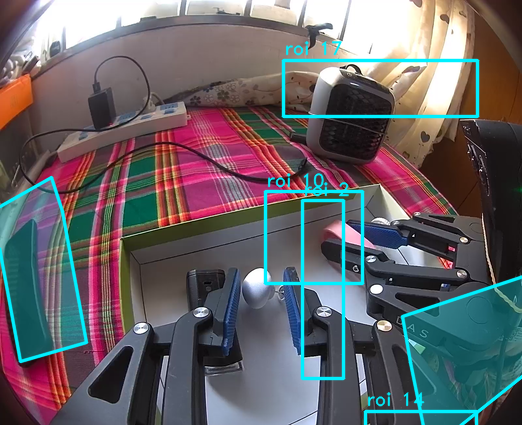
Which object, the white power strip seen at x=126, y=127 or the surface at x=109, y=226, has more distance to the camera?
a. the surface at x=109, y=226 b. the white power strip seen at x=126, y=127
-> b
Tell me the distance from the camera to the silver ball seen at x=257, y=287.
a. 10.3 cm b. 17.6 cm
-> a
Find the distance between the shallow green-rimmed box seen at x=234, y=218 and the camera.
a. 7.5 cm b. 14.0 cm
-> b
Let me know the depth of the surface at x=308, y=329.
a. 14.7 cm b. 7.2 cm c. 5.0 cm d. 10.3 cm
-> b
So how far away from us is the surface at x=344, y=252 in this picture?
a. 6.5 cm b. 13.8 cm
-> b
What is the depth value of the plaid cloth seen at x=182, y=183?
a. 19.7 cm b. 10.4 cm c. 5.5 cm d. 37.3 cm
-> a
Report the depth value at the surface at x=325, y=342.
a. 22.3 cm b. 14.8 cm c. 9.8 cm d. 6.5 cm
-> d
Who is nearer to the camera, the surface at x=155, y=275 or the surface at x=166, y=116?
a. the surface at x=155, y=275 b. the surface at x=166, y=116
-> a
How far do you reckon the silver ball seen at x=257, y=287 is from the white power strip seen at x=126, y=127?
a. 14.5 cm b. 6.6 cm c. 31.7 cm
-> c
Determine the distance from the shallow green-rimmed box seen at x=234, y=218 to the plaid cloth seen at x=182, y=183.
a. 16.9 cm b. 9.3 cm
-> b
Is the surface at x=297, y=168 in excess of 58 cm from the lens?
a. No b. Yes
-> a
